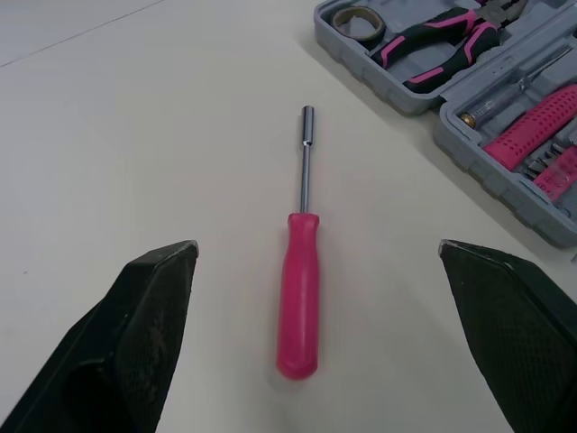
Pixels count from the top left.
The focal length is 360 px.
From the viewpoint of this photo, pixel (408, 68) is 10.4 inches away.
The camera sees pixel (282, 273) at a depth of 7.4 inches.
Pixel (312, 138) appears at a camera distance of 9.3 inches.
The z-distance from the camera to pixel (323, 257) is 8.0 inches.
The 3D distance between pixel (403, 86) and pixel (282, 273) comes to 5.9 inches.
